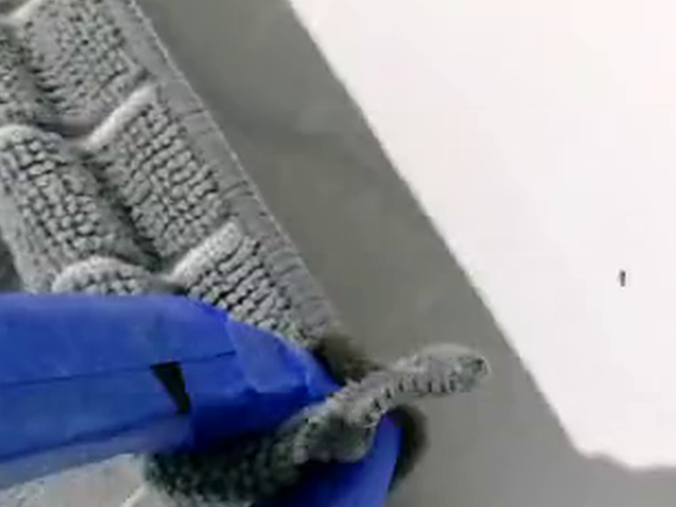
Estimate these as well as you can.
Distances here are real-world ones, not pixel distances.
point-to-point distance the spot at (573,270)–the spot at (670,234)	20 millimeters
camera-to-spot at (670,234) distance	176 millimeters
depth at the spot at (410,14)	201 millimeters
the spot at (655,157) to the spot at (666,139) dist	4 millimeters
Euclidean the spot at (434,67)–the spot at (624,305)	60 millimeters
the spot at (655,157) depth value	176 millimeters
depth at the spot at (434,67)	199 millimeters
